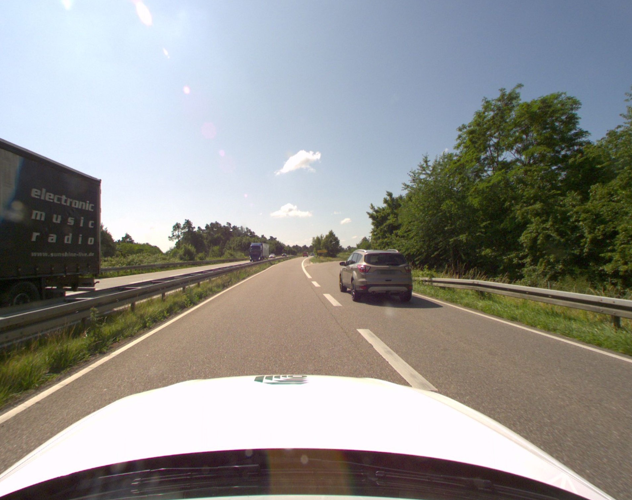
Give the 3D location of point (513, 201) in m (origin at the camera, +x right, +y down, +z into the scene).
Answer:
(13.72, -3.37, 24.77)

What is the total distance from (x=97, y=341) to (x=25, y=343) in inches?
39.7

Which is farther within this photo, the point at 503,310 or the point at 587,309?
the point at 503,310

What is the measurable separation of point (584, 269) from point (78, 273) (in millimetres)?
21609

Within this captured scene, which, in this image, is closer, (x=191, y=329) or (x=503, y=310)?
(x=191, y=329)

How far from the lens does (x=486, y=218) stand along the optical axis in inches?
1016

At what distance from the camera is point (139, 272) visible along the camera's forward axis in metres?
26.1

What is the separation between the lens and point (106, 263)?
9.92 metres

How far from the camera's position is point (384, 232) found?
110ft

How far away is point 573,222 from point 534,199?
3010 mm

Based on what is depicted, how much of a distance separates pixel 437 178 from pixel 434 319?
63.5ft

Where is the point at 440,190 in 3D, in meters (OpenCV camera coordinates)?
(9.03, -4.37, 25.47)

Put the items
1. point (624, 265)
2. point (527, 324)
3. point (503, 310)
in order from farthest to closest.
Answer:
point (624, 265), point (503, 310), point (527, 324)

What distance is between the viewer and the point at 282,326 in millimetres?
6857

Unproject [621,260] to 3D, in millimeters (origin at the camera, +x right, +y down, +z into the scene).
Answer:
(12474, 456, 15073)

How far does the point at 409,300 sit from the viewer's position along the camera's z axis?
10254mm

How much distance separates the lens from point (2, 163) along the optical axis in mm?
5984

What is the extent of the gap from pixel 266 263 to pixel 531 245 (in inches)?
1120

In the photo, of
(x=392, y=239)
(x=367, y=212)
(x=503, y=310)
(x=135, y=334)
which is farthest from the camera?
(x=367, y=212)

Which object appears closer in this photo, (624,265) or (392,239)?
(624,265)

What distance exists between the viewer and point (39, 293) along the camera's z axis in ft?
23.7

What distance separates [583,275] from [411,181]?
12449 mm

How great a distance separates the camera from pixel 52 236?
736 centimetres
